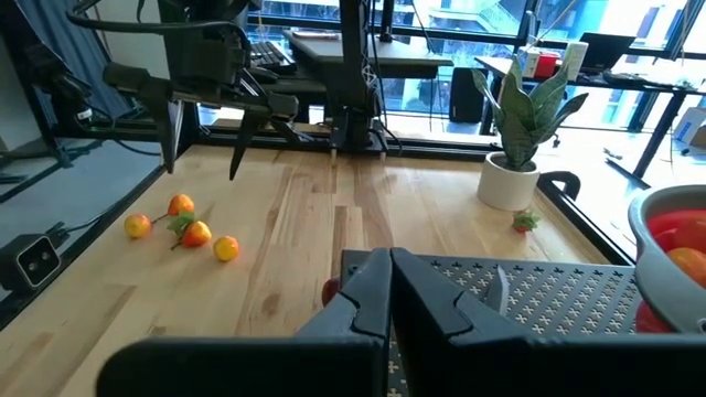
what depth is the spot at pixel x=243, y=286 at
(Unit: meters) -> Approximately 0.419 m.
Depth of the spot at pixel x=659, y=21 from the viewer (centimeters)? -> I'd say 329.8 cm.
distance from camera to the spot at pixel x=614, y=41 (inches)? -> About 91.2 in.
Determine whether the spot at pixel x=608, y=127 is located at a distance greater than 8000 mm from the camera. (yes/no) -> No.
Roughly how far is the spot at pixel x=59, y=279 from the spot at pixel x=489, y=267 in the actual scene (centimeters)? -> Looks like 46.3 cm.
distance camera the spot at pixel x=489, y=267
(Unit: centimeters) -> It's roughly 27.4 cm from the lens.
